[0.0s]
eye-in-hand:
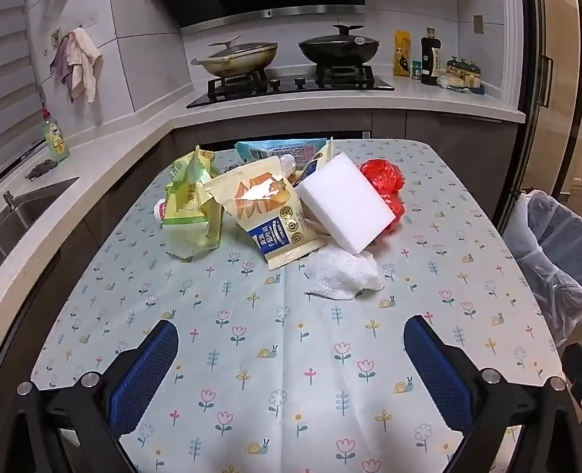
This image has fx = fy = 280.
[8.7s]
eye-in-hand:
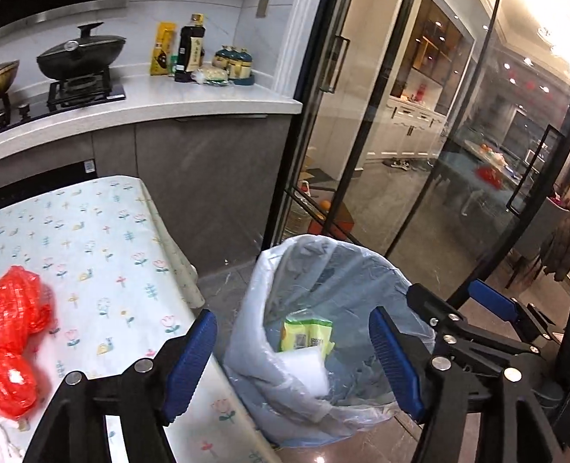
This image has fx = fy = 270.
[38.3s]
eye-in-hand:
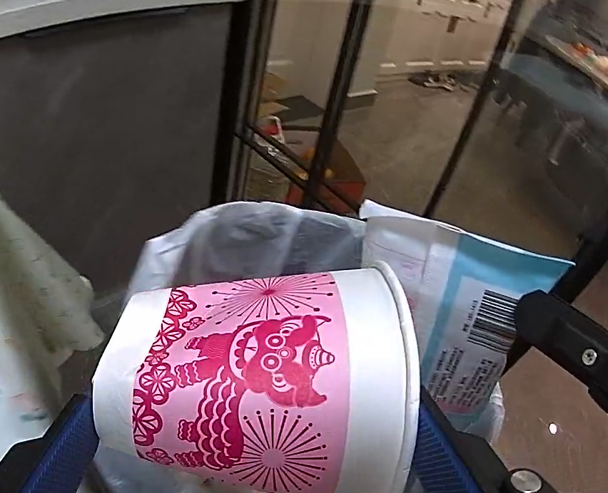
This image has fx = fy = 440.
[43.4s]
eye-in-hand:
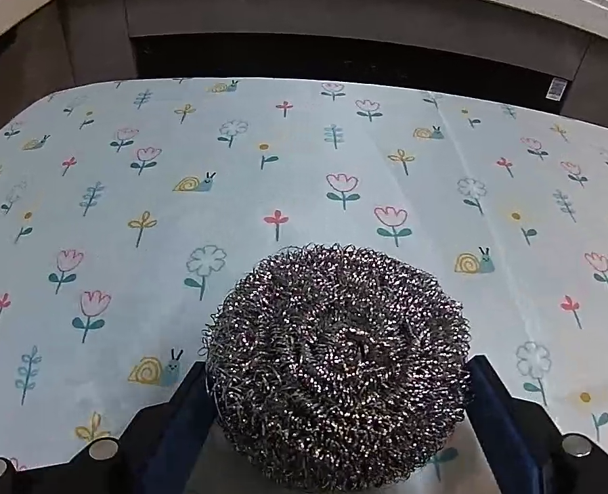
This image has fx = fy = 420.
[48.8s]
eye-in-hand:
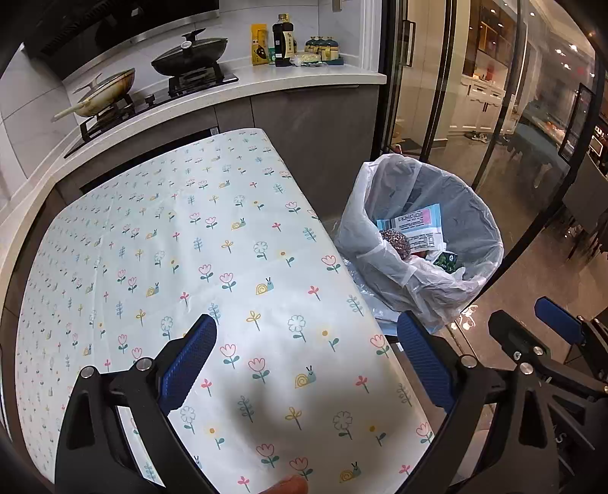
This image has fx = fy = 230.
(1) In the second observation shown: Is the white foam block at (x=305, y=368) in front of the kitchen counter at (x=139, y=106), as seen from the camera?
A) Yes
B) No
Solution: A)
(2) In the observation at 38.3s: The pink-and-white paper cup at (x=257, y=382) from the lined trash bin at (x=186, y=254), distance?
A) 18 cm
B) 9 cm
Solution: A)
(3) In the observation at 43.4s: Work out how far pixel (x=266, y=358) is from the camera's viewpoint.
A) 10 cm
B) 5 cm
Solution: A)
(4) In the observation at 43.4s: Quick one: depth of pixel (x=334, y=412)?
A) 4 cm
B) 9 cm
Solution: B)
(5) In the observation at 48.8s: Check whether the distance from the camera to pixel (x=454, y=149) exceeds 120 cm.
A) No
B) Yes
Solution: B)
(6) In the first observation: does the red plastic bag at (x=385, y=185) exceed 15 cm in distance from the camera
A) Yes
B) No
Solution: A)
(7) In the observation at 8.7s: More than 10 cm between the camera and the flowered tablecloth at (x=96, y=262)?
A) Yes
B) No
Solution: A)
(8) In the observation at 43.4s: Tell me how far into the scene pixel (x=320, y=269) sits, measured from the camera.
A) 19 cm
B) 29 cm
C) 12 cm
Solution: C)
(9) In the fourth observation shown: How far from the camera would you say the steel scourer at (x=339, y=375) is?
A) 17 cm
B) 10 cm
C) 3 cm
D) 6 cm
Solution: B)
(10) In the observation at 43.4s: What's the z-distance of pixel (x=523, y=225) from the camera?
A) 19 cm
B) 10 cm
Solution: A)
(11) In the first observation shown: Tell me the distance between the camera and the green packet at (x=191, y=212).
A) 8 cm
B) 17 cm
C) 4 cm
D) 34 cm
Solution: D)
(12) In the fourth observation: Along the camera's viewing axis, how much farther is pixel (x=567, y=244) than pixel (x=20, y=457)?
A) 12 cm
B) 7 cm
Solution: B)
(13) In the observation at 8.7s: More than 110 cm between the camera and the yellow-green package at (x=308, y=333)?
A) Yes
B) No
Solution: B)
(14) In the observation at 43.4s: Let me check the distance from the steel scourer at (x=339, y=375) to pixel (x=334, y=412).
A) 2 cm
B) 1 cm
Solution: B)
